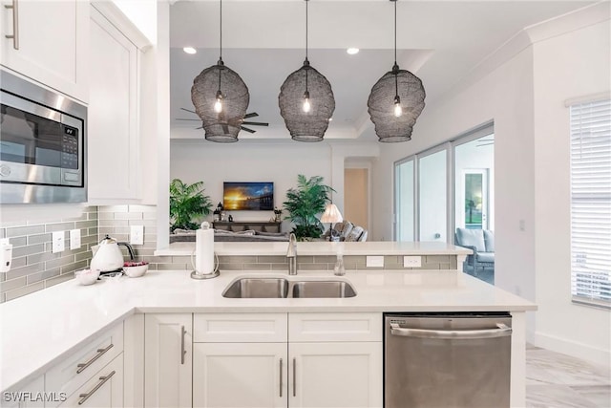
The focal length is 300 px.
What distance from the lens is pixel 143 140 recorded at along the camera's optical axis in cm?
192

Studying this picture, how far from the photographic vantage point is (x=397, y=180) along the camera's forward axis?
652 centimetres

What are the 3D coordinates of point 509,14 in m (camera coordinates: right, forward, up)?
(1.63, 2.44, 1.51)

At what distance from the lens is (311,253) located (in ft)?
6.59

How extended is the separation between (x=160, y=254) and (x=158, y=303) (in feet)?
2.13

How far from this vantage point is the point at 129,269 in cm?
182

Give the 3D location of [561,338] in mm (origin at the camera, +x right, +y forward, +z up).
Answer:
(2177, 2586, -1143)

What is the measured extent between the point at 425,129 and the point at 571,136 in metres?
2.54

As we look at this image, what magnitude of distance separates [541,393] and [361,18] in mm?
3089

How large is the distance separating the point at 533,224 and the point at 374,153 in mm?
4828

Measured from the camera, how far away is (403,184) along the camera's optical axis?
630 cm

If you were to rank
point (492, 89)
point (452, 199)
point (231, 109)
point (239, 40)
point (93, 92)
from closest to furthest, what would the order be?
point (93, 92) < point (231, 109) < point (239, 40) < point (492, 89) < point (452, 199)

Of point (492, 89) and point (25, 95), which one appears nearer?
point (25, 95)

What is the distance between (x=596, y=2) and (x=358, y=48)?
5.96 ft

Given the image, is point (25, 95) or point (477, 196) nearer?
point (25, 95)

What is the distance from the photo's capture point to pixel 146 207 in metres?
1.98

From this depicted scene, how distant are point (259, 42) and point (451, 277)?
255cm

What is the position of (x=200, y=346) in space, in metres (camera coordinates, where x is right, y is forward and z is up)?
(-0.48, 1.38, -0.65)

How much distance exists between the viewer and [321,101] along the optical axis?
1.86 metres

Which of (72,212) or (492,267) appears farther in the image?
(492,267)

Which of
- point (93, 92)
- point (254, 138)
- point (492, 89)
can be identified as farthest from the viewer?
point (254, 138)

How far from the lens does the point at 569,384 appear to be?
2184 millimetres

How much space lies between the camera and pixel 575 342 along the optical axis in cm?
252
